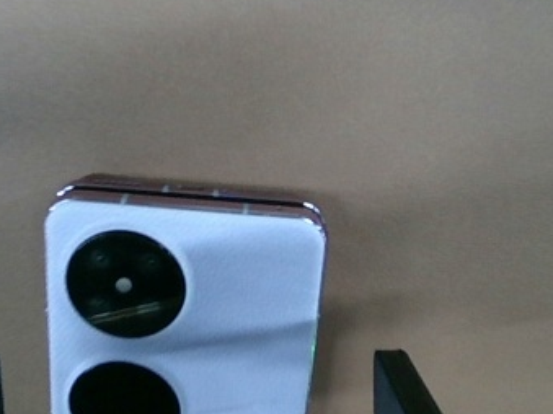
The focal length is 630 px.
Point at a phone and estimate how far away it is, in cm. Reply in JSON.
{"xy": [185, 286], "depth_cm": 16.3}
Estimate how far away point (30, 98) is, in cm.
17.0
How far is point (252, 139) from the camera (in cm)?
16.9
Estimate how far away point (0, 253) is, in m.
0.18
